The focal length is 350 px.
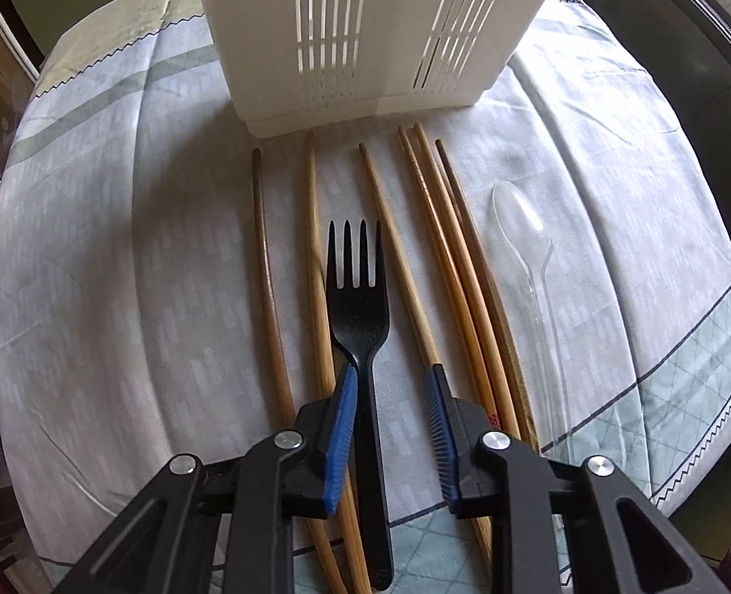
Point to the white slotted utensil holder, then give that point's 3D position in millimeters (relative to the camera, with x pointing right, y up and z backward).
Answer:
(360, 23), at (-4, 100, -98)

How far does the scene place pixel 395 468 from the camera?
13.3cm

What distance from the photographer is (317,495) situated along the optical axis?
0.065 metres

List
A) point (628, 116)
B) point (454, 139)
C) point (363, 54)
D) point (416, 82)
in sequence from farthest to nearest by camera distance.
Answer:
point (628, 116)
point (454, 139)
point (416, 82)
point (363, 54)

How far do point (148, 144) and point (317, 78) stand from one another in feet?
0.346

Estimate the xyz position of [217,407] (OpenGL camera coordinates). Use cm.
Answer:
(-6.3, -4.6, -13.2)

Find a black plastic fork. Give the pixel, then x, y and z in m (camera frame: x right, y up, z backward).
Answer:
[364,289], at (-0.001, 0.003, -0.145)

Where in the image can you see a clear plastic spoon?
[523, 237]

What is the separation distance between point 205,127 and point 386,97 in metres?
0.097

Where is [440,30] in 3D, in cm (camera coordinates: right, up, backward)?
(2.8, 10.8, -10.7)

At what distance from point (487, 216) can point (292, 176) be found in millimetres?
96

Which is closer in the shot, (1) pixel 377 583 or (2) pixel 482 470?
(2) pixel 482 470

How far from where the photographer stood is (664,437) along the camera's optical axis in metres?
0.143

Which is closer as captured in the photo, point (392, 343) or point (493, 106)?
point (392, 343)

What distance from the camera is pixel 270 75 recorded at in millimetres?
114

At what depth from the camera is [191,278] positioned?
0.464 ft

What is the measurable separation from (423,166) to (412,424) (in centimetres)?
11.9

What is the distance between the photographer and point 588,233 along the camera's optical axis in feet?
0.534

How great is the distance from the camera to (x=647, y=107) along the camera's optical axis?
20.0 centimetres

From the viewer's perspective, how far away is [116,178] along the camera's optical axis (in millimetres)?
147
